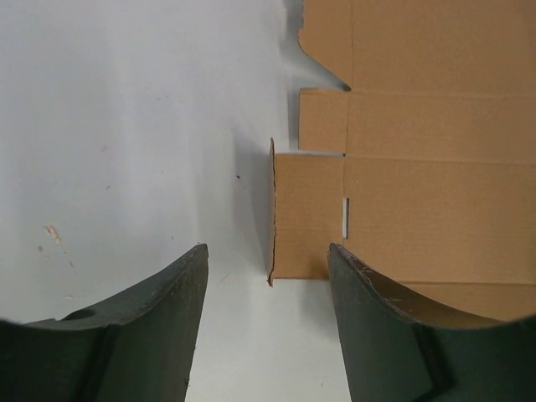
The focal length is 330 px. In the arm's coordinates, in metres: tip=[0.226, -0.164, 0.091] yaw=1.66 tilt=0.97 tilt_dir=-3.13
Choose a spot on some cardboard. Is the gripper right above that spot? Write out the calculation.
Cardboard: at (430, 130)
Spot straight below the gripper: (252, 239)
Offset right in the picture ≈ 0.129 m
Offset up in the picture ≈ 0.078 m
Picture right, in the arm's axes = (cos(yaw), sin(yaw)) = (cos(1.66), sin(1.66)) = (-0.089, 0.996)
Picture up, in the arm's axes = (-sin(yaw), cos(yaw)) = (-0.996, -0.089)
Move = offset right × picture right + offset up × picture up = 0.129 × (-0.089, 0.996) + 0.078 × (-0.996, -0.089) = (-0.089, 0.122) m
Target = tip + move = (0.226, -0.164) + (-0.089, 0.122) = (0.137, -0.042) m
Distance to move = √((-0.089)² + 0.122²) = 0.151 m
Lined up (within 0.02 m)? 0.151 ≥ 0.02, so no
